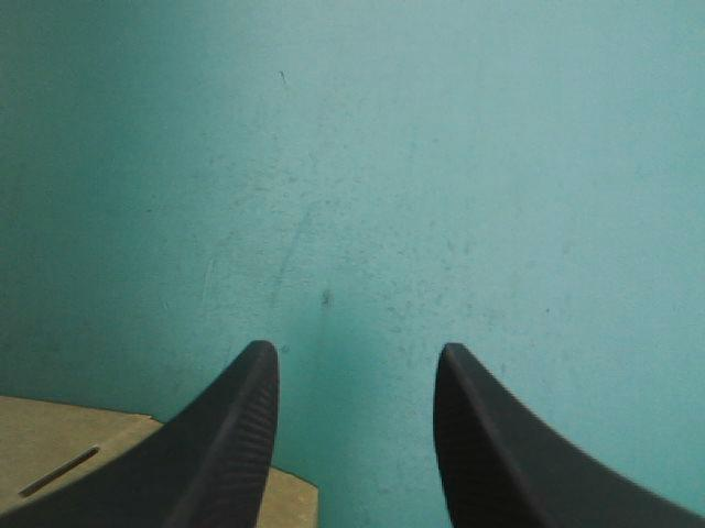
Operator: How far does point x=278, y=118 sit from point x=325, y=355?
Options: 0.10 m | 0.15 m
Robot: 0.15 m
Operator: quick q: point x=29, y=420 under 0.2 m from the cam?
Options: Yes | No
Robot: No
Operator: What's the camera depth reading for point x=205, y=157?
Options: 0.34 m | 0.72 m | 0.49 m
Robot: 0.34 m
